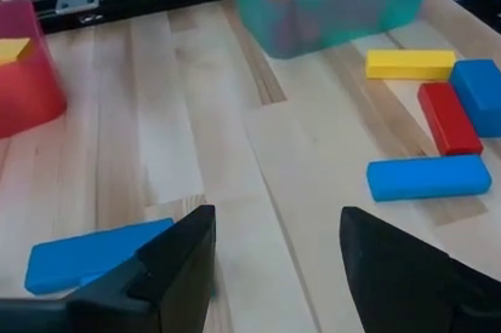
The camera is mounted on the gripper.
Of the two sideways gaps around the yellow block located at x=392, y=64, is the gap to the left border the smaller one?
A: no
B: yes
A
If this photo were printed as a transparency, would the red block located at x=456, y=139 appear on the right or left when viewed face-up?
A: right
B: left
A
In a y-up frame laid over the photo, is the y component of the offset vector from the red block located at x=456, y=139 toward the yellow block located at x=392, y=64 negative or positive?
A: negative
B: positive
B
